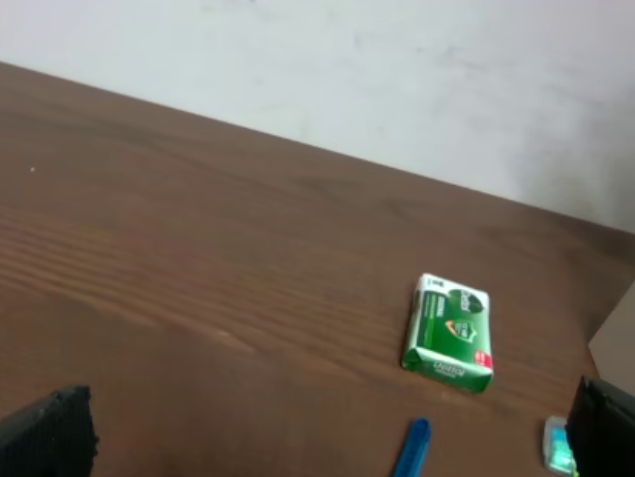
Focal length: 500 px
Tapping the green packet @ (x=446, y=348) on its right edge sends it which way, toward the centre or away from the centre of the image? toward the centre
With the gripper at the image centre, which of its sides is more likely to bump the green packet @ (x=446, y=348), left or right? right
